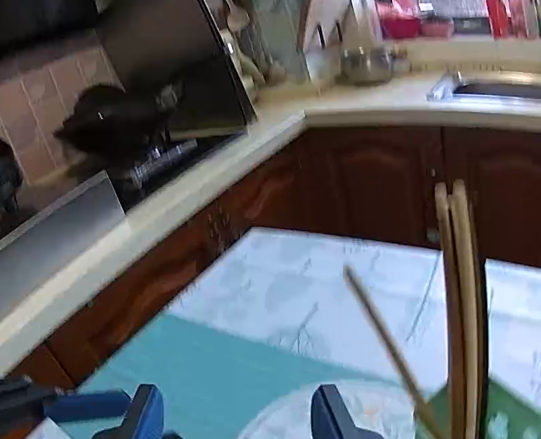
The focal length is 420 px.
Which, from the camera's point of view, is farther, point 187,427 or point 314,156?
point 314,156

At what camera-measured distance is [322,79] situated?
4.207 ft

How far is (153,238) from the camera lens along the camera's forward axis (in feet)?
2.269

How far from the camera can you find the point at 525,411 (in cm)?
17.4

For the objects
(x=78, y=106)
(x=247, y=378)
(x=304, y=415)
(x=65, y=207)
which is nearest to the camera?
(x=304, y=415)

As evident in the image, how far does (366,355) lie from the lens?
429 millimetres

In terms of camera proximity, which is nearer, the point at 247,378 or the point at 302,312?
the point at 247,378

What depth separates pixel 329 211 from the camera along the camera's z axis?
1224 millimetres

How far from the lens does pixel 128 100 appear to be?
84.8 cm

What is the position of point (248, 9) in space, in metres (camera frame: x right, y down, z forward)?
(-0.054, -0.657, 1.165)

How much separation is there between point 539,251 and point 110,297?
1.019 m

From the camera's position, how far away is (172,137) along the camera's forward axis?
1.119 meters

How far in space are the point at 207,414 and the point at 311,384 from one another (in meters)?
0.116

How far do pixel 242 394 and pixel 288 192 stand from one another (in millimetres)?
725

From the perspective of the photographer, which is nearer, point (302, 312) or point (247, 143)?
point (302, 312)

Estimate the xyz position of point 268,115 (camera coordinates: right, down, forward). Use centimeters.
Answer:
(-0.3, -29.2, 113.4)

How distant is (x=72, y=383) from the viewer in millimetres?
564

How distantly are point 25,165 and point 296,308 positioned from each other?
2.782ft

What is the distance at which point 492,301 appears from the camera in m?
0.453

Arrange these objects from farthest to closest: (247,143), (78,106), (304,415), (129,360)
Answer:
(78,106)
(247,143)
(129,360)
(304,415)

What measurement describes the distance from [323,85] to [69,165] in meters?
0.817

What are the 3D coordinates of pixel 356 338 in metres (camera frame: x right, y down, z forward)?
(0.100, 0.134, 0.455)

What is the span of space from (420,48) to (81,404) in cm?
157.3
